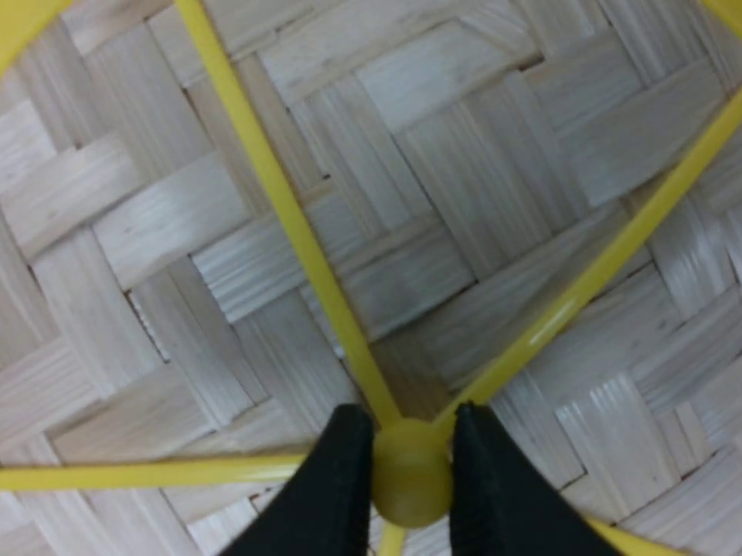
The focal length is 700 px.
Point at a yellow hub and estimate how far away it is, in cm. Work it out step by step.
Pixel: (410, 473)
Edges: (411, 419), (411, 527)
Size in pixels = 527 - 419 = 108 px
Actual size ~ 1.7 cm
Depth = focal length * actual size / size in pixels = 700 * 1.7 / 108 = 11.0 cm
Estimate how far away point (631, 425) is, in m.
0.134
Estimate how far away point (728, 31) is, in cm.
13.5
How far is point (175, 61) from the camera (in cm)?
12.4
